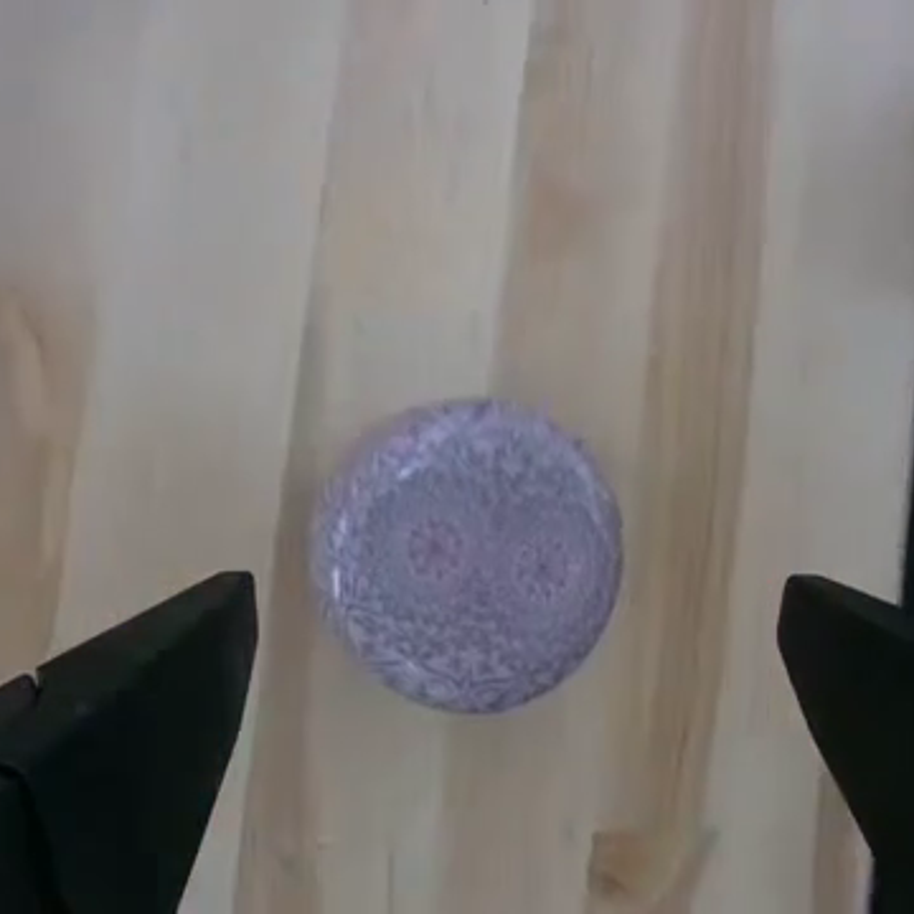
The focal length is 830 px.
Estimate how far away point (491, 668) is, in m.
0.201
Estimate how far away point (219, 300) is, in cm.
22.1
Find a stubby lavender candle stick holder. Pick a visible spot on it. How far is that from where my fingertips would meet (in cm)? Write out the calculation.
Where the fingertips would meet: at (524, 608), depth ≈ 11.0 cm
Stubby lavender candle stick holder: at (468, 521), depth ≈ 20.2 cm
Forward = object depth - fingertip depth = 20.2 - 11.0 = 9.2 cm
Right of the fingertips ≈ -0.5 cm
Down from the fingertips ≈ -0.5 cm
Straight-line distance = sqrt(forward^2 + right^2 + down^2) = sqrt(9.2^2 + (-0.5)^2 + (-0.5)^2) = 9.2 cm
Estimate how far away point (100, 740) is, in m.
0.069
